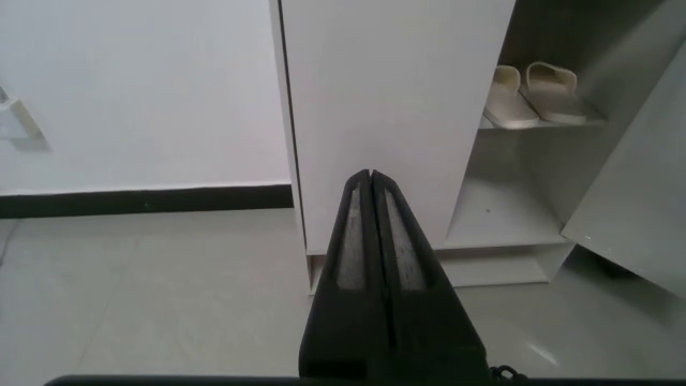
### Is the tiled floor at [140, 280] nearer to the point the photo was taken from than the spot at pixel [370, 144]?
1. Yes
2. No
2

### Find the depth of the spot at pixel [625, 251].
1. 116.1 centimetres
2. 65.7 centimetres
2

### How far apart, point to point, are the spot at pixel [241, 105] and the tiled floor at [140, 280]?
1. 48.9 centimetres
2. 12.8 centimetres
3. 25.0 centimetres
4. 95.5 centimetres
1

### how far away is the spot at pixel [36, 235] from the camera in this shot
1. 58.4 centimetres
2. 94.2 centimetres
2

